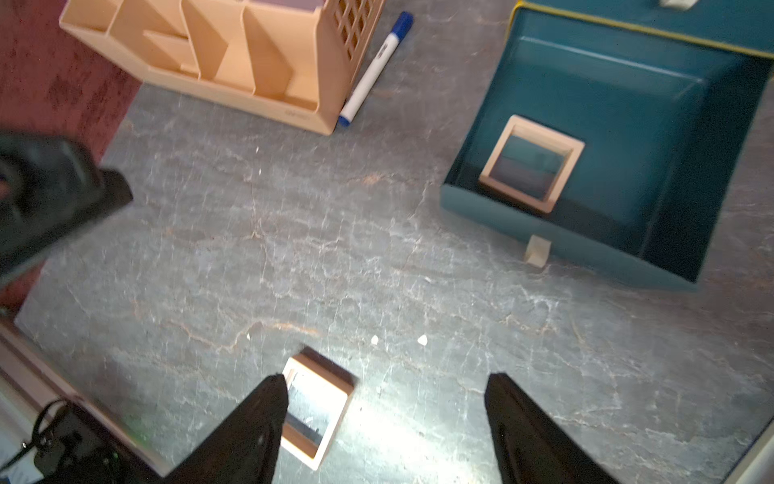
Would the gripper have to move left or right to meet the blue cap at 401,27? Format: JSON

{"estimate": "right"}

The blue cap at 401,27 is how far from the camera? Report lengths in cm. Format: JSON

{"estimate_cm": 31.8}

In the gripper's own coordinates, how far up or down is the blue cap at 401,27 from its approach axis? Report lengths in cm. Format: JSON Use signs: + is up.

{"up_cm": 15.2}

